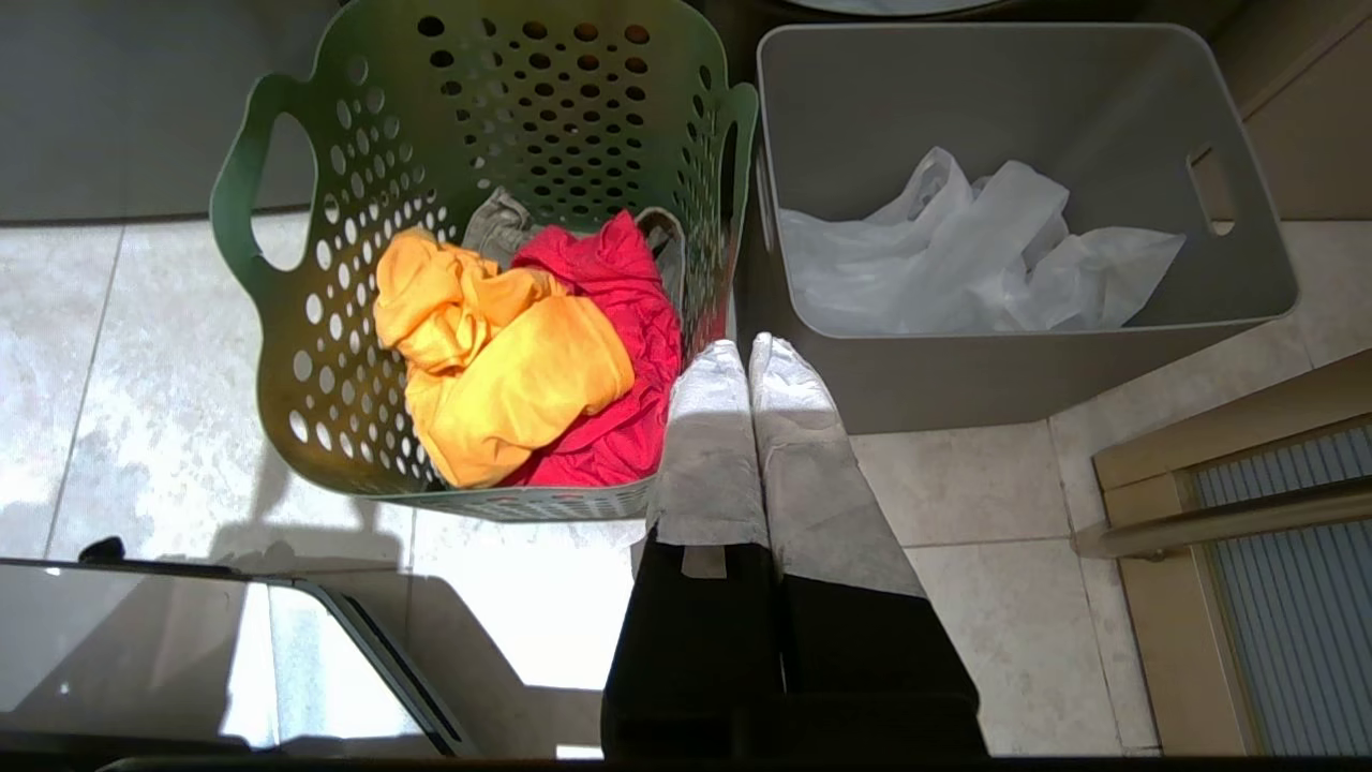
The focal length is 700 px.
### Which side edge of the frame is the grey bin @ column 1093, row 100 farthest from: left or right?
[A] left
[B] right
[A]

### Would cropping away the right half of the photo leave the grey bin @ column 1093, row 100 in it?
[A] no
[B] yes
[A]

